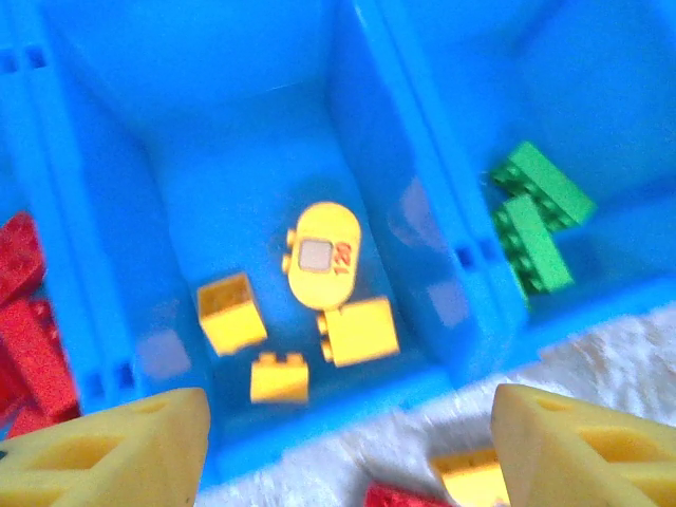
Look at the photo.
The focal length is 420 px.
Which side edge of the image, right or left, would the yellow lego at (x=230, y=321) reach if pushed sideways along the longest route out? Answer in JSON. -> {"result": "right"}
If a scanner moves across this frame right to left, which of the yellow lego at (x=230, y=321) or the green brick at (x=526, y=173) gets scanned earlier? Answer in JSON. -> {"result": "the green brick"}
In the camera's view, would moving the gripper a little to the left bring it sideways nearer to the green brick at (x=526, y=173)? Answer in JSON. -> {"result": "no"}
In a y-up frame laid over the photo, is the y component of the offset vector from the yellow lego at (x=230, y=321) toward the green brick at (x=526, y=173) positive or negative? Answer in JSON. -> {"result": "positive"}
